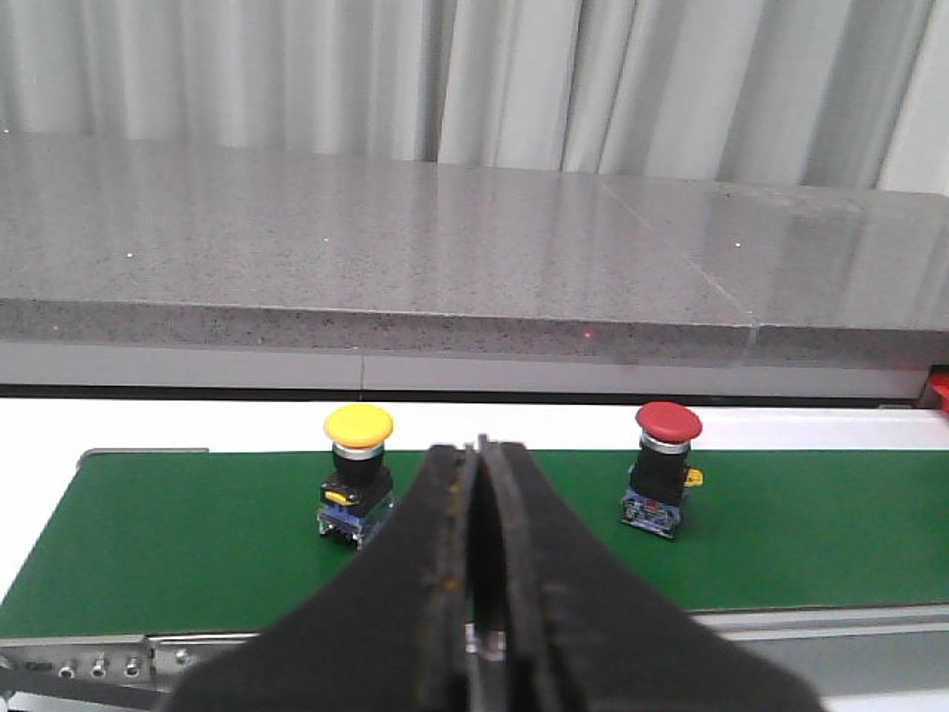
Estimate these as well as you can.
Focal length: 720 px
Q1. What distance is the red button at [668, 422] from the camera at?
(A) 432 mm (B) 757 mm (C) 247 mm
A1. A

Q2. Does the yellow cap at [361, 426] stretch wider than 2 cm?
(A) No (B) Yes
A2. B

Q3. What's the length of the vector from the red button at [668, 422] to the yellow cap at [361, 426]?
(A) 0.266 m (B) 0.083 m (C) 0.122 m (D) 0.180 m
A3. D

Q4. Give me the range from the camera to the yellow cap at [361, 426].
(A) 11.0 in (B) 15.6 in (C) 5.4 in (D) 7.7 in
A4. B

